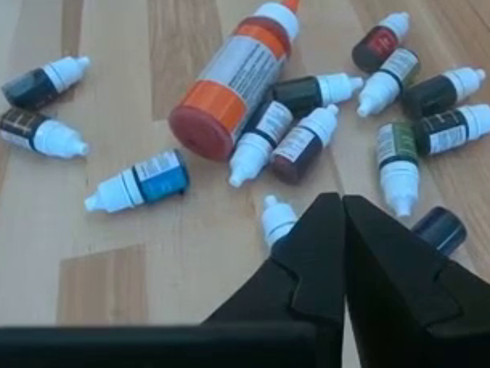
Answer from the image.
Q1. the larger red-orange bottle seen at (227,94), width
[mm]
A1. 32

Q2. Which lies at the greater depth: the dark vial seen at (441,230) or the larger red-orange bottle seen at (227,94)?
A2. larger red-orange bottle

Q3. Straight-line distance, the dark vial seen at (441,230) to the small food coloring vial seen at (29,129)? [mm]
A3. 203

